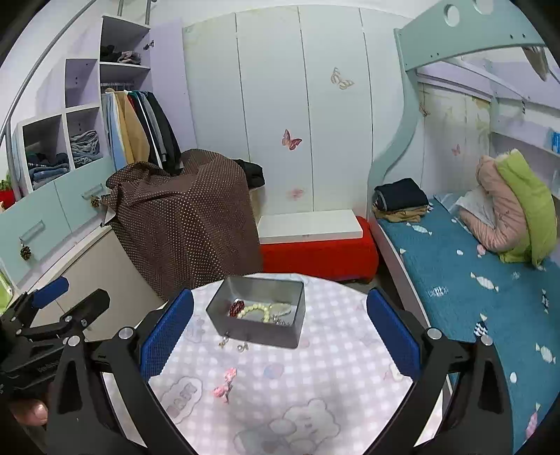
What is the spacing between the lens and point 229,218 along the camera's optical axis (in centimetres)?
89.7

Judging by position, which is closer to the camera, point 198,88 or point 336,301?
point 336,301

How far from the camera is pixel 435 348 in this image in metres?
0.052

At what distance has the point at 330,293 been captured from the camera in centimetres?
40.1

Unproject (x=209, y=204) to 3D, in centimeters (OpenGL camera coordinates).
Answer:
(-26.1, 8.5, -76.7)

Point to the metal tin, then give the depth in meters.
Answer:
(257, 327), 0.290 meters

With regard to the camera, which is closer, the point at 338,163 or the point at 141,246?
the point at 141,246

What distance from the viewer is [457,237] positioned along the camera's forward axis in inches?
35.11

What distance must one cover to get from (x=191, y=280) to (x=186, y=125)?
39.04 inches

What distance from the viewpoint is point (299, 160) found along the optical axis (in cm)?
131.4

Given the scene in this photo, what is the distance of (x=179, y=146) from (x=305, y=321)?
1327mm

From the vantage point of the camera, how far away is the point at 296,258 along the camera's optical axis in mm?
1227

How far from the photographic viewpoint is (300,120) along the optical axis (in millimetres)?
1191

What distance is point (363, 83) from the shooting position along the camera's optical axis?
40.24 inches

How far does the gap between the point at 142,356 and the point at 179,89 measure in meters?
1.493

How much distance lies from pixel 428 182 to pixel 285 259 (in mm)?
1144

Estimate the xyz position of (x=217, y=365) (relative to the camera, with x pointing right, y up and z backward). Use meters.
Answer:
(-0.100, -0.219, -0.284)

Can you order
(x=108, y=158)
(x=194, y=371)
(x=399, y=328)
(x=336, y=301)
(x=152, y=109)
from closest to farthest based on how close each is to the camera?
(x=399, y=328)
(x=194, y=371)
(x=336, y=301)
(x=108, y=158)
(x=152, y=109)
